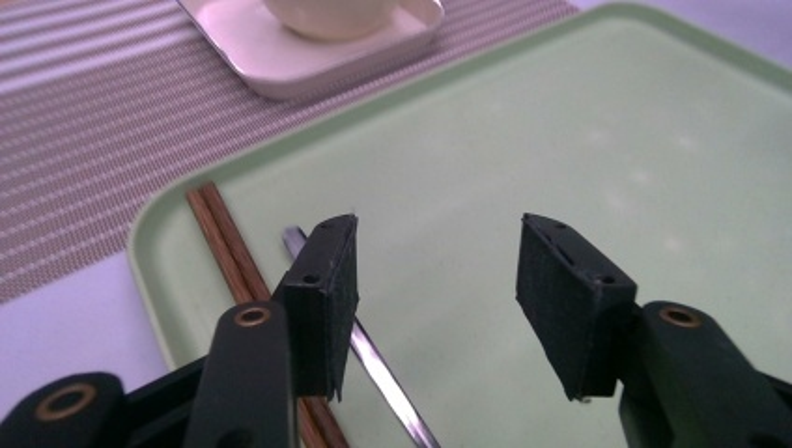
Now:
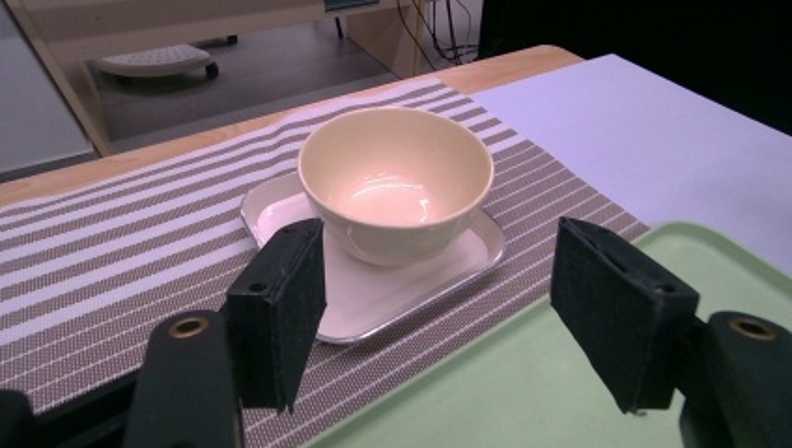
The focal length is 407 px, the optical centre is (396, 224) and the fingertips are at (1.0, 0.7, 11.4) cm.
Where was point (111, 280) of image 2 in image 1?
[32, 67]
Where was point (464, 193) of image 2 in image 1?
out of view
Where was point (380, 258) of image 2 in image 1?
[319, 28]
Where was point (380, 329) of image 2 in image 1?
[314, 72]
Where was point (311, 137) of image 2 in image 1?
out of view
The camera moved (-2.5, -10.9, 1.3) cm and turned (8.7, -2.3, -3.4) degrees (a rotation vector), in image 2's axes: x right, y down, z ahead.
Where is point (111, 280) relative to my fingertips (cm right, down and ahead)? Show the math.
In image 1: (32, 67)
Lens distortion: small
Without the rotation = (32, 67) rotated by (-8.7, 2.3, 3.4) degrees = (84, 120)
Parallax in y = 120 - 280 = -160 px
Pixels from centre = 120 - 224 = -104 px
Depth = (focal length * move down - pixels from centre * move ahead) / parallax = (407 * (-10.9) - (-104) * 1.3) / (-160) = (-4436.3 - (-135.2)) / (-160) = -4301.1 / (-160) = 26.9 cm
Right of the camera ~ -19.1 cm
Down from the camera ~ 3.8 cm
From the fingertips = (right, down, depth) - fingertips = (-19.1, 3.8, 26.9) - (1.0, 0.7, 11.4) = (-20.1, 3.1, 15.5) cm
Would the fingertips close on that exact spot? no
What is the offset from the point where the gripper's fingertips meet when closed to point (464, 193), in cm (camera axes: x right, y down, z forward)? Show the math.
In image 1: out of view, so can't triangulate
Depth by eye ~ 27.9 cm
Right of the camera = (x - centre x) * depth / focal length = (464 - 396) * 27.9 / 407 = 4.7 cm
Down from the camera = (y - centre y) * depth / focal length = (193 - 224) * 27.9 / 407 = -2.1 cm
From the fingertips = (right, down, depth) - fingertips = (4.7, -2.1, 27.9) - (1.0, 0.7, 11.4) = (3.7, -2.8, 16.5) cm
Would the fingertips close on that exact spot? no
